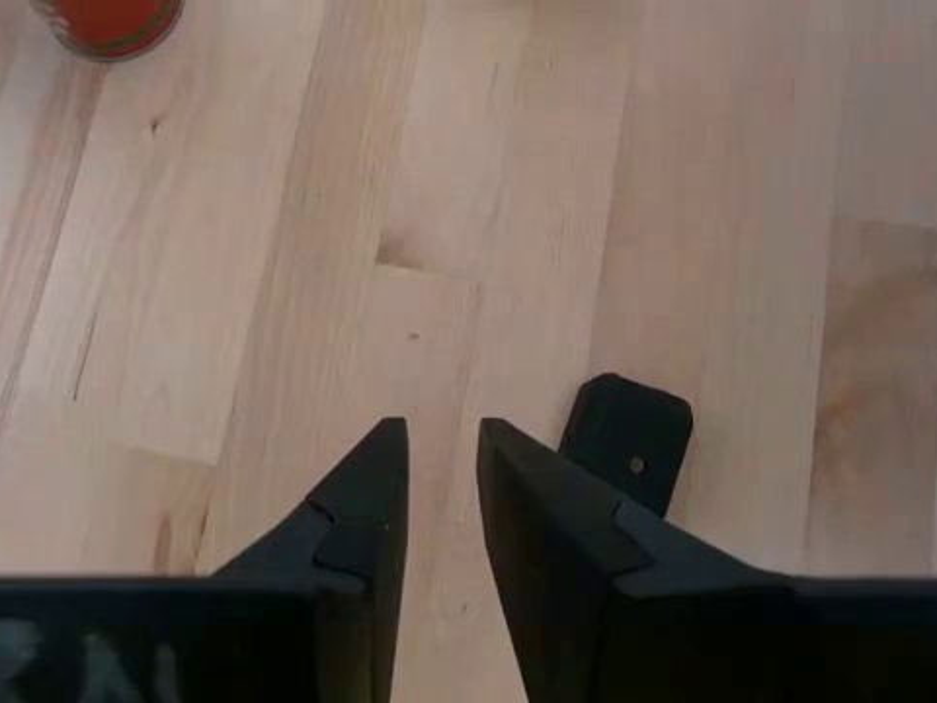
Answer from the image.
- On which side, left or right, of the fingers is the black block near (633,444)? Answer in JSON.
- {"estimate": "right"}
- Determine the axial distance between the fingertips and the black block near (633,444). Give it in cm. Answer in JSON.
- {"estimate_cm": 11.1}
